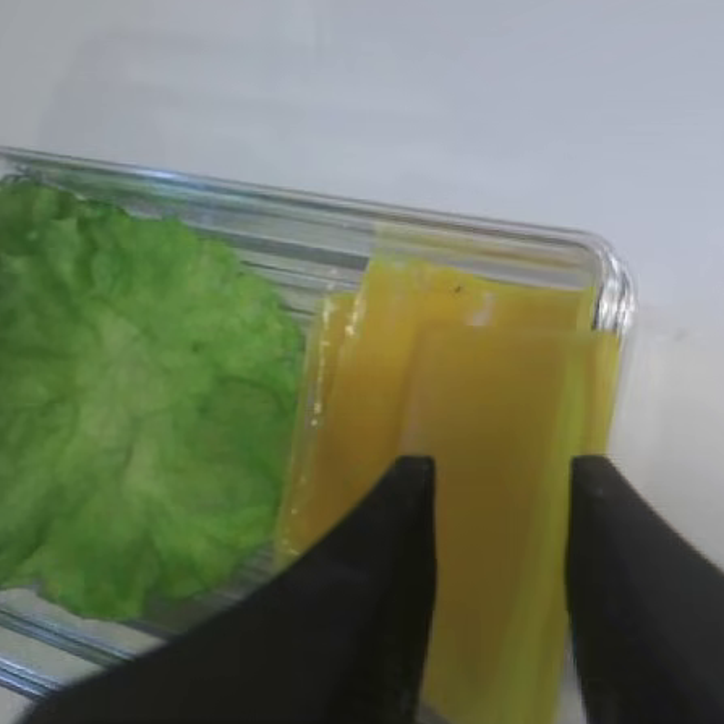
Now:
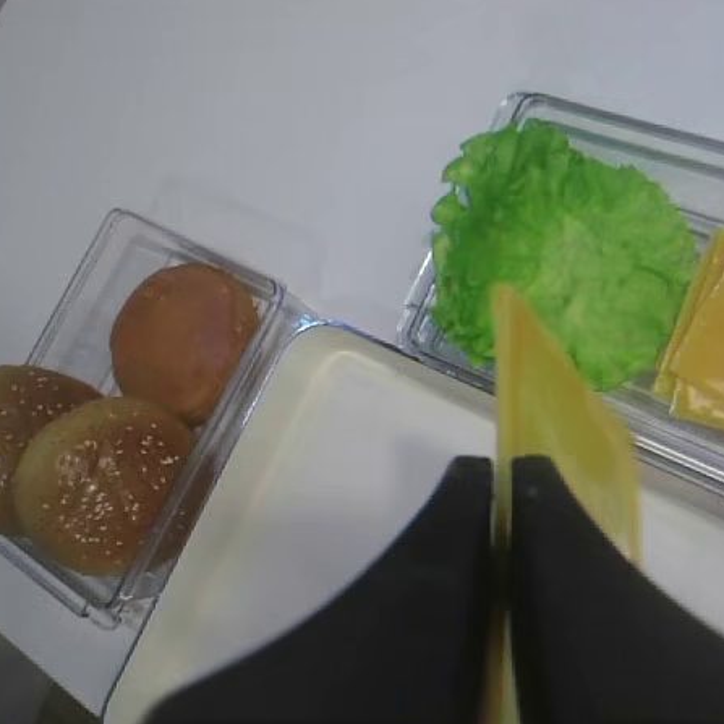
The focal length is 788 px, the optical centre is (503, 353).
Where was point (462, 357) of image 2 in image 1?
out of view
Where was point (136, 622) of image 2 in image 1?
out of view
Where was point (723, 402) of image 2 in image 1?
hidden
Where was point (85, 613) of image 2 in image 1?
out of view
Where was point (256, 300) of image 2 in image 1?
out of view
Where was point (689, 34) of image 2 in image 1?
out of view
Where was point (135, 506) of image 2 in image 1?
out of view
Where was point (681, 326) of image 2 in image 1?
[294, 470]
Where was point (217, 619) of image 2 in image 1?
out of view
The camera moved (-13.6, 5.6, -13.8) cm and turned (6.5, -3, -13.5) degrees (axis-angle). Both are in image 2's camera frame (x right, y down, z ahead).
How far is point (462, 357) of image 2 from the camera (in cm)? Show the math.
Same point in image 1: out of view, so can't triangulate
Estimated depth ≈ 37.0 cm
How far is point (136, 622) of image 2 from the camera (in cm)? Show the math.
Same point in image 1: out of view, so can't triangulate
Estimated depth ≈ 44.1 cm
